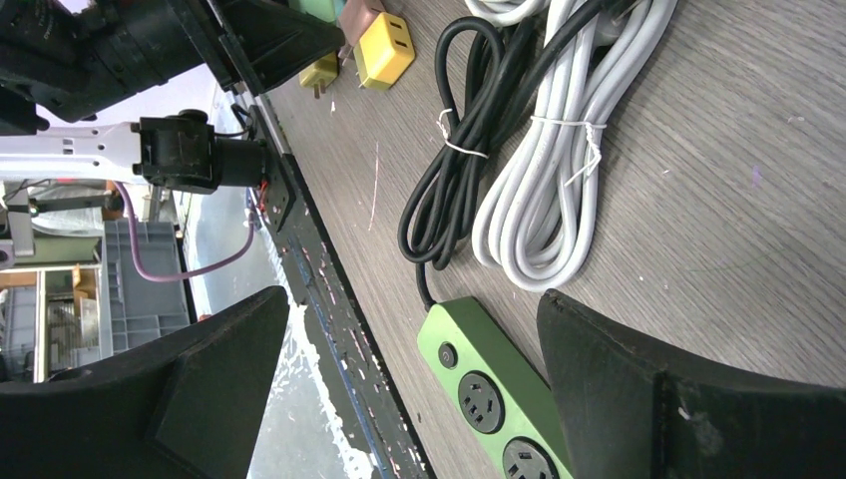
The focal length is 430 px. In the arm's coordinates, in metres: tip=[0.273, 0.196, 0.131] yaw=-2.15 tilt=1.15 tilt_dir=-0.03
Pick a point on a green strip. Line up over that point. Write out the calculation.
Green strip: pixel (489, 390)
Going straight down, the gripper lands at: (587, 281)
Error right in the picture: about -0.045 m
Error up in the picture: about -0.063 m
Picture right, in the arm's axes = (cos(yaw), sin(yaw)) = (cos(-2.15), sin(-2.15)) = (-0.547, -0.837)
Picture up, in the arm's axes = (-sin(yaw), cos(yaw)) = (0.837, -0.547)
Move = error right * picture right + error up * picture up = -0.045 * (-0.547, -0.837) + (-0.063) * (0.837, -0.547) = (-0.028, 0.072) m
Goal = tip + move = (0.273, 0.196) + (-0.028, 0.072) = (0.245, 0.268) m
Distance to move = sqrt((-0.028)^2 + 0.072^2) = 0.077 m
Lined up already (within 0.02 m)? 0.077 >= 0.02, so no
